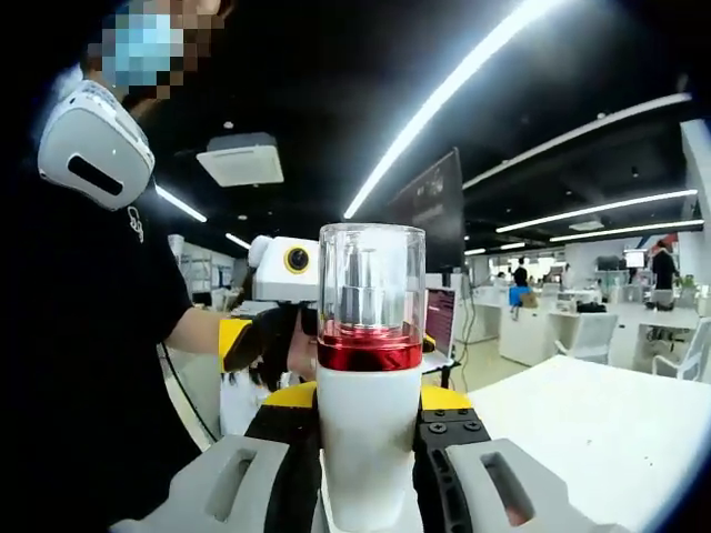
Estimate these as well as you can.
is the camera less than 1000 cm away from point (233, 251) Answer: Yes
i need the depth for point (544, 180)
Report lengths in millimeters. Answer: 2826 mm
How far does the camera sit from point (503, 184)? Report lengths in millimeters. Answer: 3314 mm
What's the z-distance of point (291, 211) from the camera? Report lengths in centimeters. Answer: 464.5 cm
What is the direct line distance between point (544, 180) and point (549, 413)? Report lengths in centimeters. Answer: 390.6 cm
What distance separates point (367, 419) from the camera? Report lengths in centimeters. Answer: 7.1 cm
